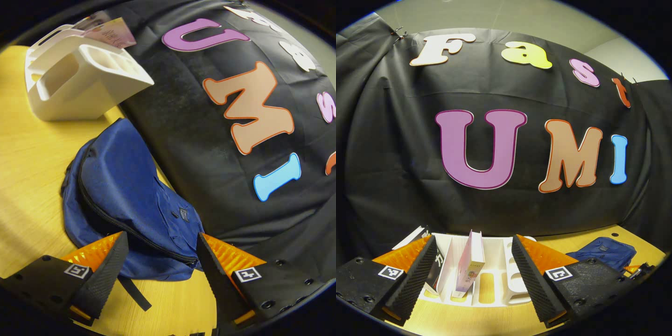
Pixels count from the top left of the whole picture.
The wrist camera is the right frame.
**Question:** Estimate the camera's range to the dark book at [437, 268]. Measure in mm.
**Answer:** 317

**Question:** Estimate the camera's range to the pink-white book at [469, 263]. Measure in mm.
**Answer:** 237

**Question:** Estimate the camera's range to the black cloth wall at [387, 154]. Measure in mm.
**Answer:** 431

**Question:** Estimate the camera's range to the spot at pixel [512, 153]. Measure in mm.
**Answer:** 465

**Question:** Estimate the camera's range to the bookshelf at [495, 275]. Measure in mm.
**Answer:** 400

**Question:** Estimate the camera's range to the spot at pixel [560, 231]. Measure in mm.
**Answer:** 670

